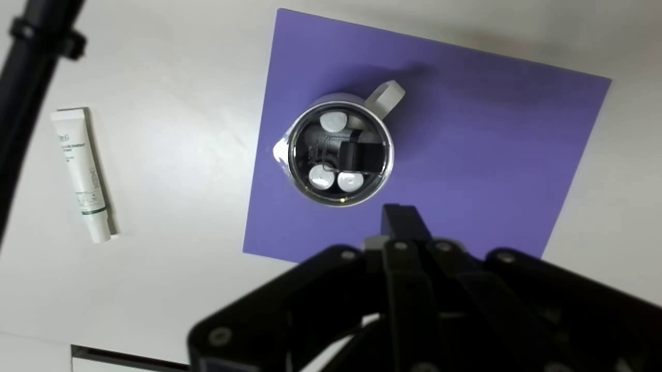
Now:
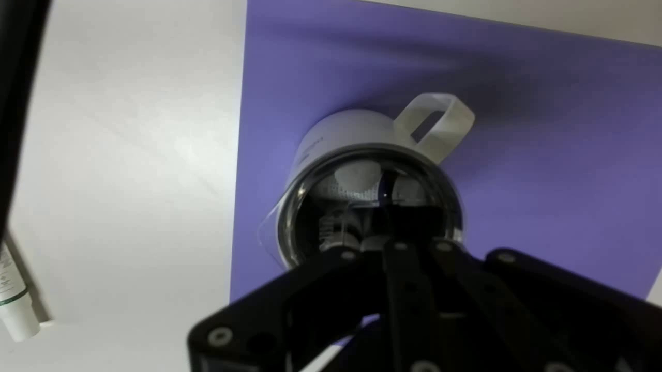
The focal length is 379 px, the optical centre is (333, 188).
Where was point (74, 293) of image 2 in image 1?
[137, 213]
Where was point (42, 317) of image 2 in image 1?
[112, 230]
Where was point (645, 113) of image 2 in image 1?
[539, 105]
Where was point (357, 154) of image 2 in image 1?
[332, 106]
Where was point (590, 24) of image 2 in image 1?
[498, 43]
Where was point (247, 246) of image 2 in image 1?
[262, 185]
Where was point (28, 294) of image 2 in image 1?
[106, 211]
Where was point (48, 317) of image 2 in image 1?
[117, 231]
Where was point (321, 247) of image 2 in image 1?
[310, 166]
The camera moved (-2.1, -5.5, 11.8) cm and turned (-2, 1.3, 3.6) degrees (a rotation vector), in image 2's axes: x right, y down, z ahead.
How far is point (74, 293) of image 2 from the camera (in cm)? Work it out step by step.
Match in image 1: (137, 213)
Lens distortion: small
Corrected for the turn = (137, 213) rotated by (2, -1.3, -3.6) degrees = (128, 213)
Disparity in y = 213 - 293 = -80 px
Pixels from centre = 213 - 188 = 25 px
Depth = (focal length * move down - pixels from centre * move ahead) / disparity = (379 * (-5.5) - 25 * 11.8) / (-80) = (-2084.5 - 295) / (-80) = -2379.5 / (-80) = 29.7 cm
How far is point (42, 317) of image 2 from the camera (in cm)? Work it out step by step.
Match in image 1: (112, 230)
Lens distortion: small
Corrected for the turn = (112, 230) rotated by (2, -1.3, -3.6) degrees = (104, 231)
Disparity in y = 231 - 317 = -86 px
Pixels from centre = 231 - 188 = 43 px
Depth = (focal length * move down - pixels from centre * move ahead) / disparity = (379 * (-5.5) - 43 * 11.8) / (-86) = (-2084.5 - 507.4) / (-86) = -2591.9 / (-86) = 30.1 cm
